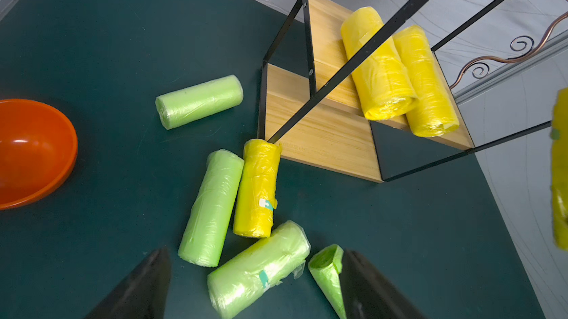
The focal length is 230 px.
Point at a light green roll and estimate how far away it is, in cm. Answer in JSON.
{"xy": [256, 270], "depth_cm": 27.9}
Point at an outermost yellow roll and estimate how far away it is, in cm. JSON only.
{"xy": [433, 119], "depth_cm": 26.3}
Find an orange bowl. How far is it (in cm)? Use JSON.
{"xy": [5, 147], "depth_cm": 25.5}
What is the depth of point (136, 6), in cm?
43.6
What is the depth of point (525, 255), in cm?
56.4
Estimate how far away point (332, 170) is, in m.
0.45
